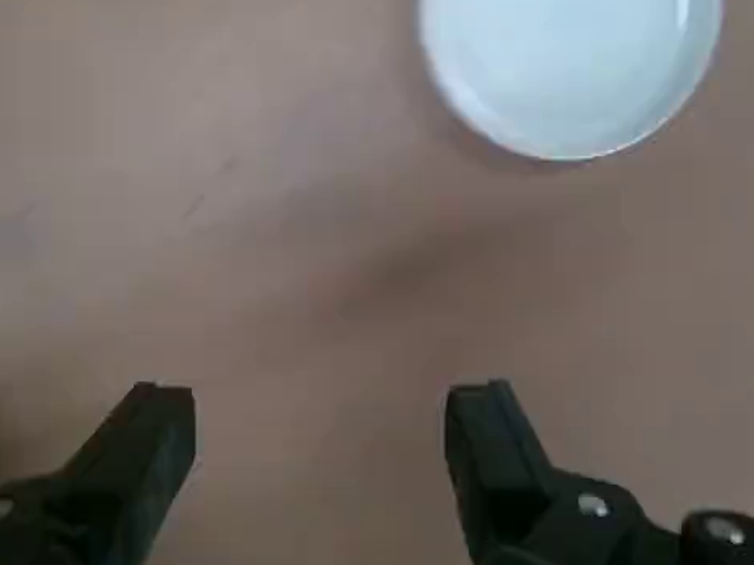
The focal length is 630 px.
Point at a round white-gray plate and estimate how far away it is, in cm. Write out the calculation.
Location: (569, 2)
Endpoints: (418, 7), (722, 7)
Span in pixels = 722 - 418 = 304 px
True span ≈ 19.1 cm
Depth = focal length × true span / span in pixels = 630 × 19.1 / 304 = 39.6 cm
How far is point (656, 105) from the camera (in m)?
0.398
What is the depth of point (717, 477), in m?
0.442
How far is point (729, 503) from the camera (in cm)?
44.4
